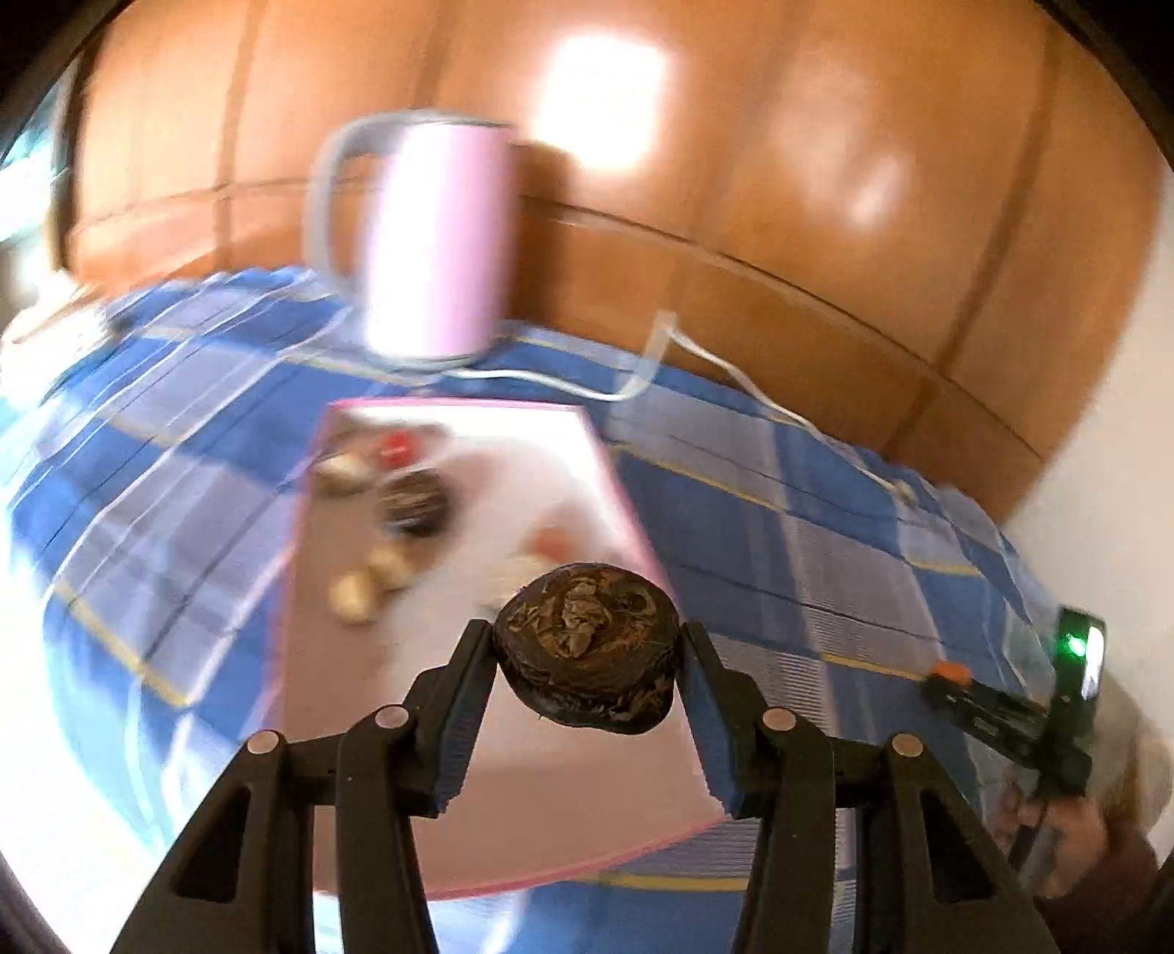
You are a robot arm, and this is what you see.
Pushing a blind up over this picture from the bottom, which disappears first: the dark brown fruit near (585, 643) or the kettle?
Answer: The dark brown fruit
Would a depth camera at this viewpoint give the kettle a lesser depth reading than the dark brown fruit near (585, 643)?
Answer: No
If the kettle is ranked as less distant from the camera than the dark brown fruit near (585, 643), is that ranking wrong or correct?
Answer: Wrong
